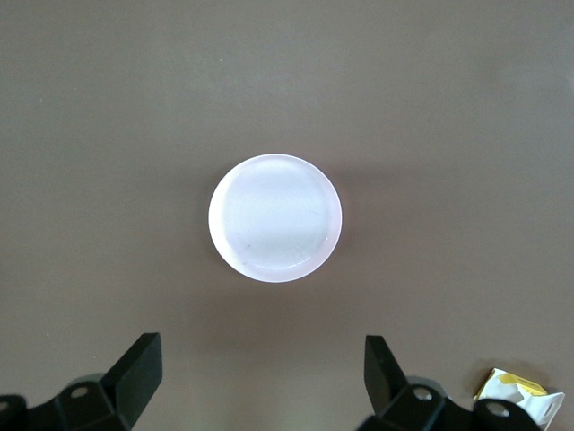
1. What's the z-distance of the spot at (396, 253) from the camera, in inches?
20.4 in
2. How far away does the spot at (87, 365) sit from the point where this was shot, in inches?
21.7 in
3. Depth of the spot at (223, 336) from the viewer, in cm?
54.6 cm
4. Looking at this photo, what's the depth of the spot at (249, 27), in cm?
43.2 cm
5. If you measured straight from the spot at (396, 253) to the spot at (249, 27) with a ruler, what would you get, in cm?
37.0 cm
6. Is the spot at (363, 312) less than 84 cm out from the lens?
Yes
